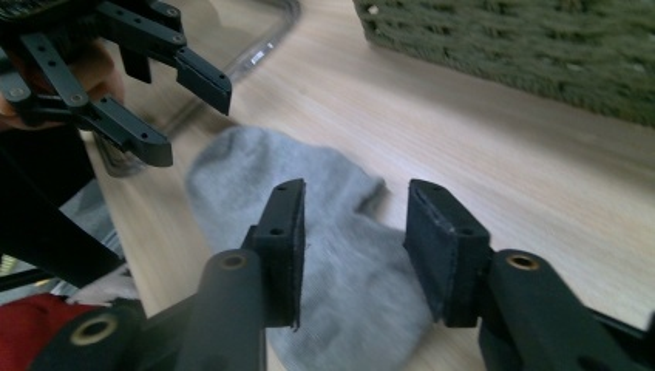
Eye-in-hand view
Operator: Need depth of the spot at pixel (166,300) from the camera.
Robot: 0.173 metres
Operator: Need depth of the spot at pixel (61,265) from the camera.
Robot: 0.425 metres
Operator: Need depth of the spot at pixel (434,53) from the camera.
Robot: 0.173 metres
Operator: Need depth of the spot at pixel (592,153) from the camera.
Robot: 0.123 metres
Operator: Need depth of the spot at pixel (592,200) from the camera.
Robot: 0.115 metres
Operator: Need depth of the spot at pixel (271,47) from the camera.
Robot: 0.259 metres
